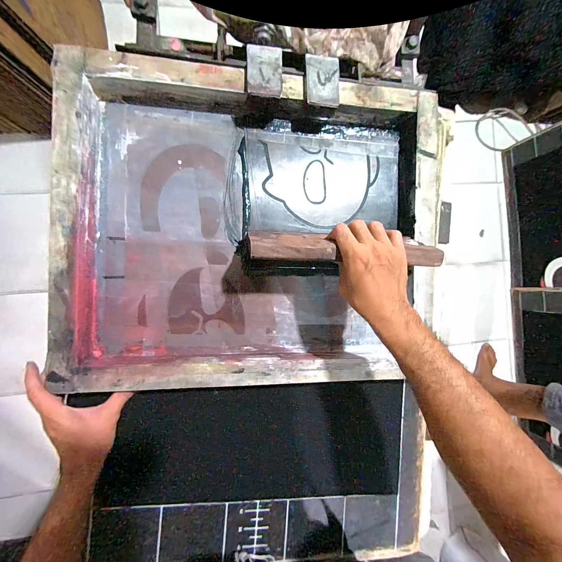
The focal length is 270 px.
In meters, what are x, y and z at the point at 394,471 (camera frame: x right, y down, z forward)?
(0.204, 0.342, 0.475)

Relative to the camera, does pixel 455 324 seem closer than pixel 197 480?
No

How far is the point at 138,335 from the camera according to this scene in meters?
0.409

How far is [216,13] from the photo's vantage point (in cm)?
38.3

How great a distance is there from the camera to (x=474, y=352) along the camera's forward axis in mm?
1335

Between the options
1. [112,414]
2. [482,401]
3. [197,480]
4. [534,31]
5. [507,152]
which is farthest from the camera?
[507,152]

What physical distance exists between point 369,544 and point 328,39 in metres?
0.837

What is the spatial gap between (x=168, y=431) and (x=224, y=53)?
0.594 meters

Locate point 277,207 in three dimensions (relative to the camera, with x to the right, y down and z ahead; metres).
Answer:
(-0.006, -0.122, 0.443)

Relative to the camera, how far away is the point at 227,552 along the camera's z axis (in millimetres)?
422

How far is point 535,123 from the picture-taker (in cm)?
129.6

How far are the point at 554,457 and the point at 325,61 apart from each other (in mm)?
1840

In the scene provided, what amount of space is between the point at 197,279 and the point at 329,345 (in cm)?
24.7

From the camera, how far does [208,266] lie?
16.65 inches

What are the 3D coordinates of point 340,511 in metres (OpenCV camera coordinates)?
(0.102, 0.397, 0.457)

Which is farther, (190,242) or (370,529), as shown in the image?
(370,529)

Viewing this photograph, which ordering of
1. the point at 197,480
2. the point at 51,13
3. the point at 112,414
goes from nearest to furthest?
the point at 112,414 < the point at 197,480 < the point at 51,13

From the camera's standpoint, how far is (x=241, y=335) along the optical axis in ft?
1.429

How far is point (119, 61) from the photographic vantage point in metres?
0.375

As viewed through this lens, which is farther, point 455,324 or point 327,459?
point 455,324

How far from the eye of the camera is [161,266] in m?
0.407

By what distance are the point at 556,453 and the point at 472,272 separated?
2.901ft

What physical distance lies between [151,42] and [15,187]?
1.226 m
